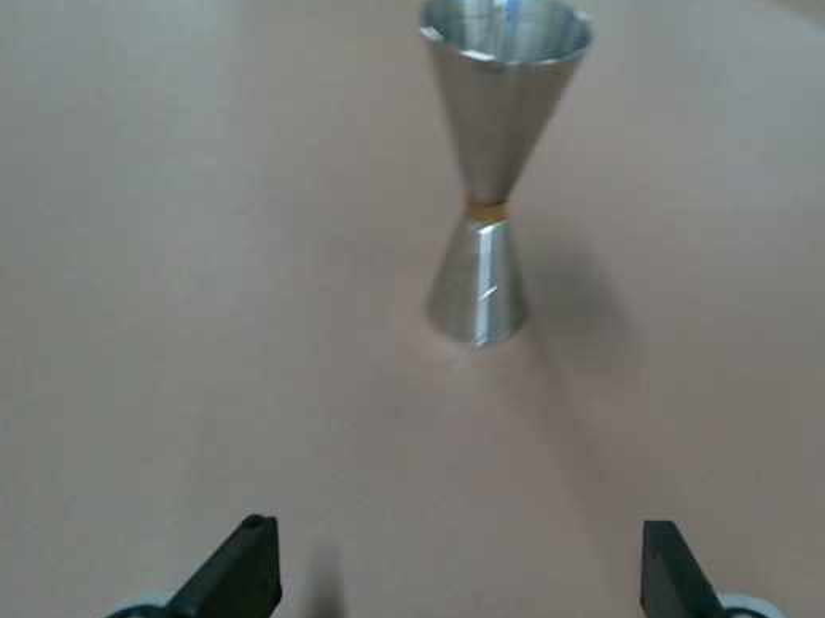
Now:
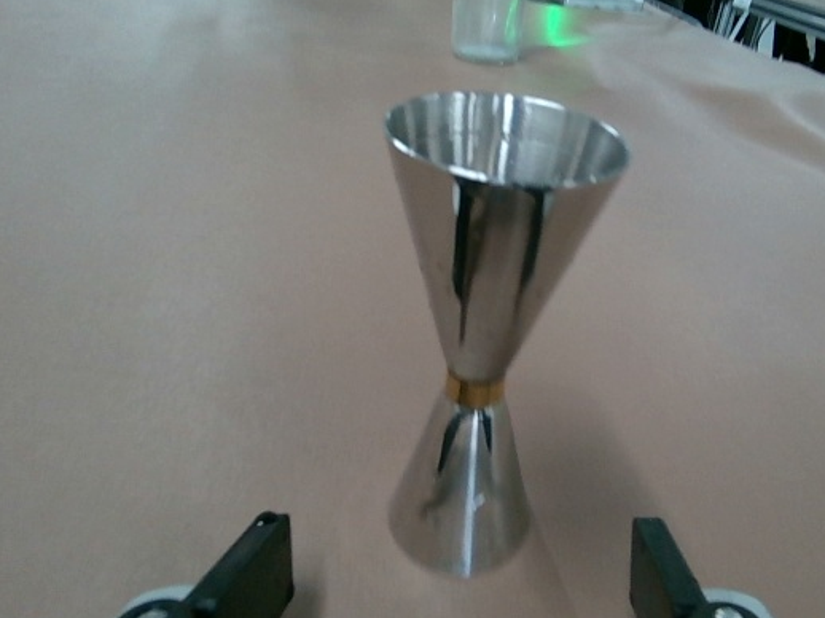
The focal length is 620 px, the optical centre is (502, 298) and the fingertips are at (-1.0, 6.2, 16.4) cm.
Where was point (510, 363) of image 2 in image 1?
[511, 191]
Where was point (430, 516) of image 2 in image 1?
[454, 304]
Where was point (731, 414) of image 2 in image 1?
[696, 242]
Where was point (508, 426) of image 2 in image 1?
[512, 236]
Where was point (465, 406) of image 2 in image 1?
[479, 222]
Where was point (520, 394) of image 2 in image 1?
[521, 213]
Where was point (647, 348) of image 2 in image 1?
[632, 188]
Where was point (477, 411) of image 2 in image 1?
[488, 225]
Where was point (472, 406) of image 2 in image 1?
[484, 222]
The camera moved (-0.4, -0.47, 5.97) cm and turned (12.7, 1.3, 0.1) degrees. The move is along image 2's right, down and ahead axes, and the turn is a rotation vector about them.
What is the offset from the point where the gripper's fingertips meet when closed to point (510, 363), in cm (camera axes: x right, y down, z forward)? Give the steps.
In image 1: (511, 191)
Lens distortion: small
Corrected for the turn = (511, 191) rotated by (-12.7, -1.3, -0.1) degrees = (497, 330)
Shift in y = 330 - 363 = -33 px
Pixels from centre = 330 - 298 = 32 px
Depth = (focal length × move down - pixels from centre × move ahead) / shift = (620 × (-0.47) - 32 × 5.97) / (-33) = (-291.4 - 191.04) / (-33) = -482.44 / (-33) = 14.6 cm
Right of the camera = (x - centre x) × depth / focal length = (510 - 502) × 14.6 / 620 = 0.2 cm
Down from the camera = (y - centre y) × depth / focal length = (363 - 298) × 14.6 / 620 = 1.5 cm
From the fingertips = (right, down, depth) - fingertips = (0.2, 1.5, 14.6) - (-1.0, 6.2, 16.4) = (1.2, -4.7, -1.8) cm
Between the fingers? no
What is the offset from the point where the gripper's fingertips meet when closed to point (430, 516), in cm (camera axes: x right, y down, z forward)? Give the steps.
In image 1: (454, 304)
Lens distortion: small
Corrected for the turn = (454, 304) rotated by (-12.7, -1.3, -0.1) degrees = (438, 444)
Shift in y = 444 - 516 = -72 px
Pixels from centre = 444 - 298 = 146 px
Depth = (focal length × move down - pixels from centre × move ahead) / shift = (620 × (-0.47) - 146 × 5.97) / (-72) = (-291.4 - 871.62) / (-72) = -1163.02 / (-72) = 16.2 cm
Right of the camera = (x - centre x) × depth / focal length = (430 - 502) × 16.2 / 620 = -1.9 cm
Down from the camera = (y - centre y) × depth / focal length = (516 - 298) × 16.2 / 620 = 5.7 cm
From the fingertips = (right, down, depth) - fingertips = (-1.9, 5.7, 16.2) - (-1.0, 6.2, 16.4) = (-0.9, -0.5, -0.2) cm
Between the fingers? yes
